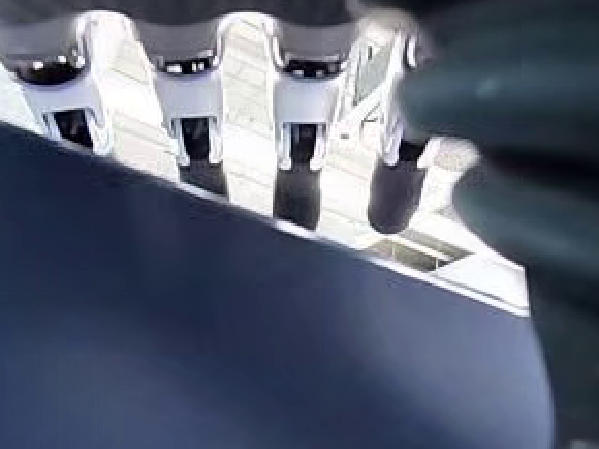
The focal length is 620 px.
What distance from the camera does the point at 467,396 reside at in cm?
11.1

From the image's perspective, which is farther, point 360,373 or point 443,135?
point 360,373

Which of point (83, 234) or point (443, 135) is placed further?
point (83, 234)

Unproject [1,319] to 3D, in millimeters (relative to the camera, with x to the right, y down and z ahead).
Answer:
(-45, 14, 91)

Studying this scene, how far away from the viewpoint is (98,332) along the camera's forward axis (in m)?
0.10

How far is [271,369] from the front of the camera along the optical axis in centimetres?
10.5

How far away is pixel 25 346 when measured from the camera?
0.298 ft

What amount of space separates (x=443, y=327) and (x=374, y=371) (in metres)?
0.02

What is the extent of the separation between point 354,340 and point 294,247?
0.02m

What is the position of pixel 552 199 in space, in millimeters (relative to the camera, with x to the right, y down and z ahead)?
(24, -2, 63)

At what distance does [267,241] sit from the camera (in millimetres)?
115

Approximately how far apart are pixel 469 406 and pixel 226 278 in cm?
4.9

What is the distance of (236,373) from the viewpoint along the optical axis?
102 mm

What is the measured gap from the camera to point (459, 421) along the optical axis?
0.11m

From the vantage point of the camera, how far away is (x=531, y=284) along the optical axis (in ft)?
0.23

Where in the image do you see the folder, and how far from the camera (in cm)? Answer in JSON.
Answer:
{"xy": [9, 385], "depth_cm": 8.7}

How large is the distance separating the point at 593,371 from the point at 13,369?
7.7 cm

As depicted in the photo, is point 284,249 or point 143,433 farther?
point 284,249
